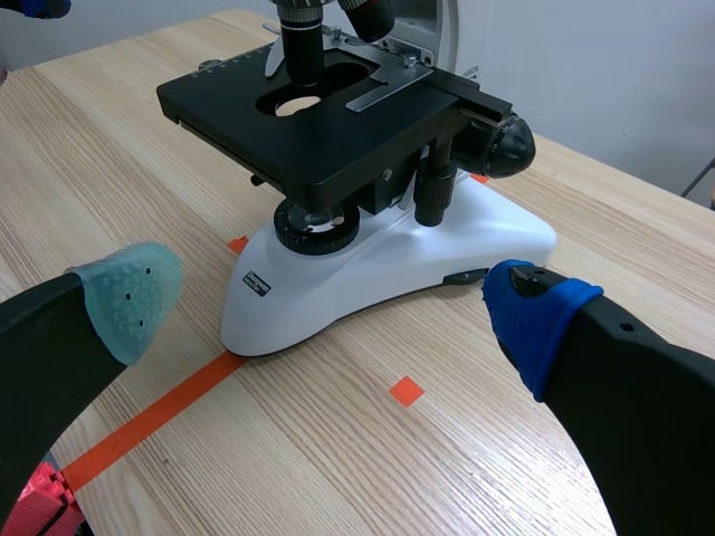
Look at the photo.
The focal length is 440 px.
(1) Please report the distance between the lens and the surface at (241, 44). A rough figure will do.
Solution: 30 in
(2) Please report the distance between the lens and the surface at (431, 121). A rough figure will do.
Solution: 10 in
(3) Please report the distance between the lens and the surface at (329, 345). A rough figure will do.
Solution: 14 in
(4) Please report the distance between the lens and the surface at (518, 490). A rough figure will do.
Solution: 11 in
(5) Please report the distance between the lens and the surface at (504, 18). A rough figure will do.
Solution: 45 in
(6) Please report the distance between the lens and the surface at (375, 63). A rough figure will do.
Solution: 11 in
